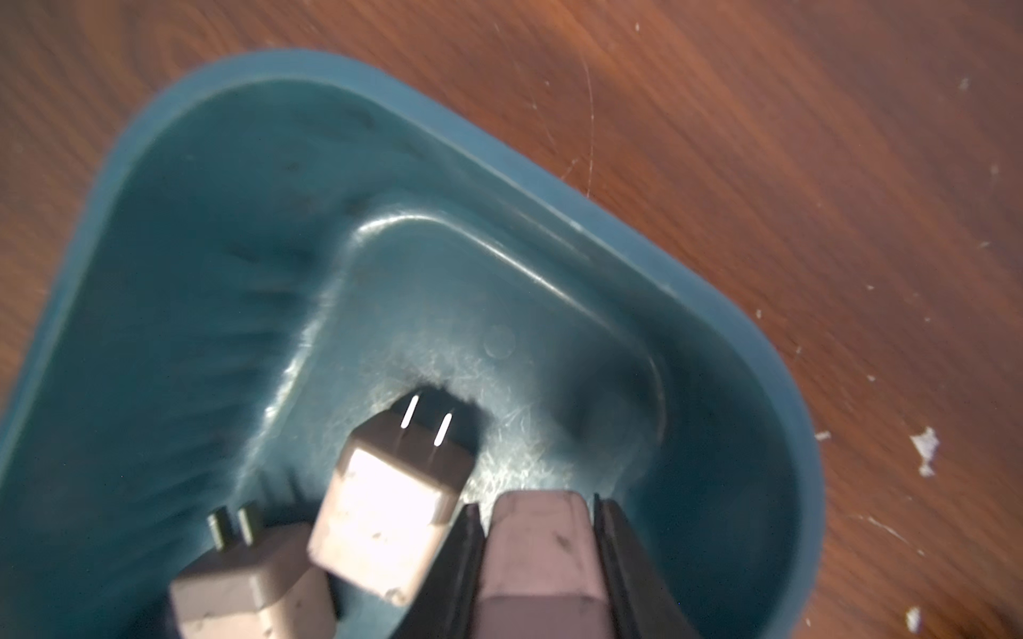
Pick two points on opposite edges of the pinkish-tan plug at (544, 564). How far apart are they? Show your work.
Physical size ≈ 2.3 cm
Opposite edges: (482, 564), (601, 564)
Size in the image = 601 − 482 = 119 px
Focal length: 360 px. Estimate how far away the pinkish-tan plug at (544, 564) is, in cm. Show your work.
Depth = focal length × physical size / size in the image = 360 × 2.3 / 119 = 7.0 cm
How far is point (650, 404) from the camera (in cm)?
13.0
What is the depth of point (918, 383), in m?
0.124
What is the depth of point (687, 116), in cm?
12.2
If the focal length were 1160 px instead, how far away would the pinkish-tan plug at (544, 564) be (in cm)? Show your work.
Depth = focal length × physical size / size in the image = 1160 × 2.3 / 119 = 22.4 cm
